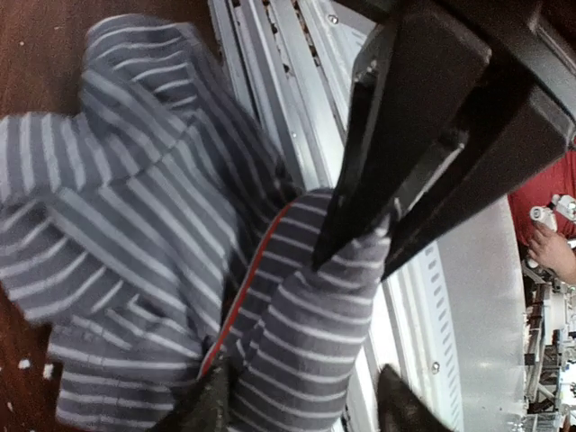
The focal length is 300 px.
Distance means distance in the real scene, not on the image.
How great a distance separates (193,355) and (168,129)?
0.085 m

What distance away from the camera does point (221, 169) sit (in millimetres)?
122

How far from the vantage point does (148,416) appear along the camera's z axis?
8.1 cm

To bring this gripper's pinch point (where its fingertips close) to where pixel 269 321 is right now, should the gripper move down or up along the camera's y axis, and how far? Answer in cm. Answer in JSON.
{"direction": "up", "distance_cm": 2.5}

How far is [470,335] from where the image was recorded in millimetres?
260

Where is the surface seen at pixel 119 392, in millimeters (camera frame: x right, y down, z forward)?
(-58, 55, 77)

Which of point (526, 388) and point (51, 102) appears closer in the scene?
point (51, 102)

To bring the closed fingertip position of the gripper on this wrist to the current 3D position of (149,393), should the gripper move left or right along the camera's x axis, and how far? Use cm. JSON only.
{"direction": "left", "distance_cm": 5.1}

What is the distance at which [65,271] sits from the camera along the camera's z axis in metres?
0.075

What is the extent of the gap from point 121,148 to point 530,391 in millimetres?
837

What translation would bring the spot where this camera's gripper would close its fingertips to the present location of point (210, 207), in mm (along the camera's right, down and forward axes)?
(-34, -59, 20)

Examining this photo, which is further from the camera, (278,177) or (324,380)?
(278,177)

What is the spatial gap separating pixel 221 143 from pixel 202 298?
0.210ft

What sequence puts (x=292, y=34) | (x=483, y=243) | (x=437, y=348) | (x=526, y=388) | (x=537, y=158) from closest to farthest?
(x=537, y=158), (x=292, y=34), (x=437, y=348), (x=483, y=243), (x=526, y=388)

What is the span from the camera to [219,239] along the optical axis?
11.3 cm

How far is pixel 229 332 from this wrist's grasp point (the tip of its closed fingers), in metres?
0.028

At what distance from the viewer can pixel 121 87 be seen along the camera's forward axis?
0.096 m

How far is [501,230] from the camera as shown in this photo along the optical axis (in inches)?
16.97

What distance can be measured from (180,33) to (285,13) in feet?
0.292

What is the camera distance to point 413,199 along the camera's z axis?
0.097m

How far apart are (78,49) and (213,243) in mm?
98

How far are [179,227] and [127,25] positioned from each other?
0.311 feet

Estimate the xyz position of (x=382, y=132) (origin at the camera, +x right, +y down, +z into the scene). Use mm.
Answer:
(18, -19, 60)

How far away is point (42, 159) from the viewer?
7.4 centimetres

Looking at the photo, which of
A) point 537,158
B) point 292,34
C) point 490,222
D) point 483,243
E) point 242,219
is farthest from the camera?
point 490,222

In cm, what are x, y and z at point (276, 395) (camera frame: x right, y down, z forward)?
(-0.6, 4.8, 7.6)
